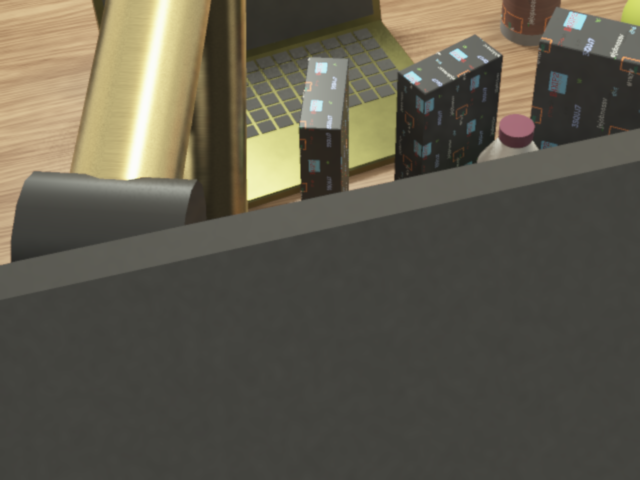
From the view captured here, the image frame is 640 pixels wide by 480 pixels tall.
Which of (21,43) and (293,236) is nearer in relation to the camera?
(293,236)

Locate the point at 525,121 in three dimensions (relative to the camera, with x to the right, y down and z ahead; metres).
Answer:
(0.177, -0.102, 1.229)

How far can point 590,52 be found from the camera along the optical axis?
1200 mm

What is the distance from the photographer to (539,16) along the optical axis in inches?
59.70

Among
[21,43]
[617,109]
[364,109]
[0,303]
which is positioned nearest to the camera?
[0,303]

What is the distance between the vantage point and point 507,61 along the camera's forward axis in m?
1.528

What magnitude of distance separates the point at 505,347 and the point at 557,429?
0.092m

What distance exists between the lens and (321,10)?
1528mm

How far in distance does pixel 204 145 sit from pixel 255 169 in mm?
337

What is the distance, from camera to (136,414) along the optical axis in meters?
0.671

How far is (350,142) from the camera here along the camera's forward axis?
1424 millimetres

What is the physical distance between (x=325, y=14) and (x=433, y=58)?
0.997ft

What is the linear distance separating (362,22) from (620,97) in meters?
0.412

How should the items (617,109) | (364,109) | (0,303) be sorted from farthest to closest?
(364,109)
(617,109)
(0,303)

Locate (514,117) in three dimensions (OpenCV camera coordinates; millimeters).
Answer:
(168, -106, 1233)

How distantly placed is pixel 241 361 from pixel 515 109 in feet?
2.834

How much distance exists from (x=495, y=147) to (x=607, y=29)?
0.138m

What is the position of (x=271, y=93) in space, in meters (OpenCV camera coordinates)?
(-0.050, -0.152, 1.476)

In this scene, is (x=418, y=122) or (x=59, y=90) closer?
(x=418, y=122)

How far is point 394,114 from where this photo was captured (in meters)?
1.452

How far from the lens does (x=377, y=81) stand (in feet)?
4.880

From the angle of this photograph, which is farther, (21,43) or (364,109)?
(21,43)

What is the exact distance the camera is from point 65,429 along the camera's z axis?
2.179 ft
